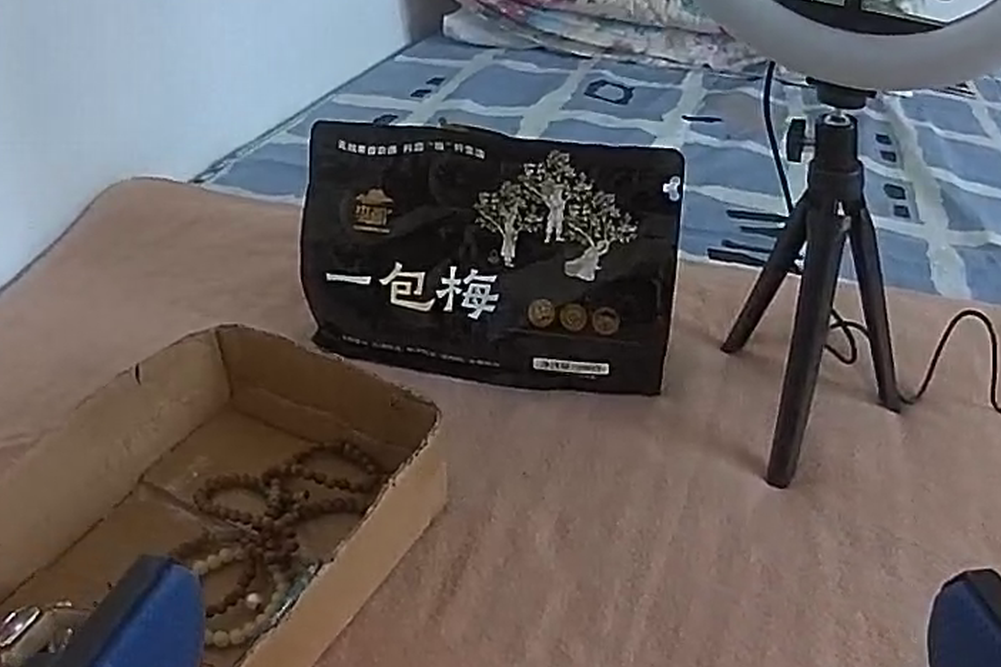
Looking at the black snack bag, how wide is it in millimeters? About 153mm.
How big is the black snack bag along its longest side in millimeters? About 235mm.
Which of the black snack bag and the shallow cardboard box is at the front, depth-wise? The shallow cardboard box.
